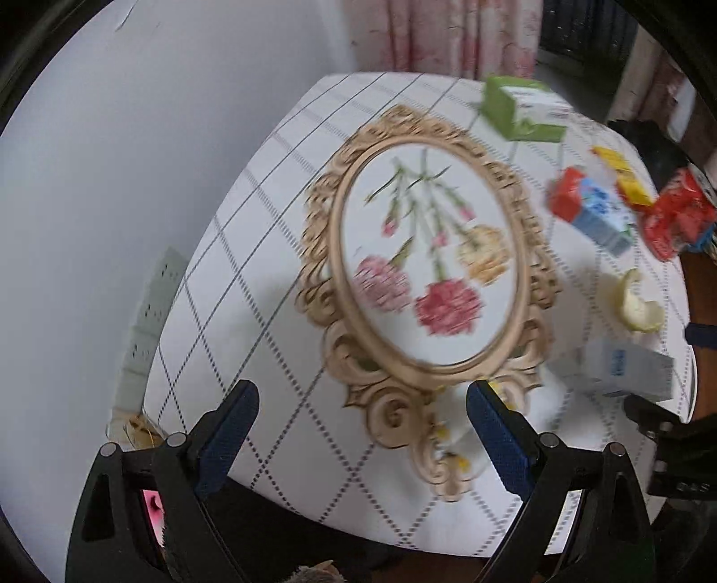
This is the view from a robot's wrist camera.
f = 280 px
What's the distance from my viewpoint to the surface at (183, 448)?
Answer: 2.4 in.
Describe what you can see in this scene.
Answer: A fisheye view looks down past dark gripper fingers at a table with a white, diamond-patterned cover decorated with flowers in an ornate gold frame. Several small boxes, a red can and a pale curved piece that looks like peel sit toward the right side. A plain pale wall with a power strip is on the left, and pink floral curtains hang at the back.
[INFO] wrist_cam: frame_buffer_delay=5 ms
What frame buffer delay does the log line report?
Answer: The log line reports a frame buffer delay of 5 ms.
Please determine how far apart the white tablecloth seen at (251, 268) and the surface at (468, 492) are.
Answer: 9.3 in.
camera to the white tablecloth seen at (251, 268) longer than camera to the surface at (316, 452)?
Answer: Yes.
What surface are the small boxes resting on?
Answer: A table with a patterned cover
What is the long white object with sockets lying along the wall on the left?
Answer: A power strip
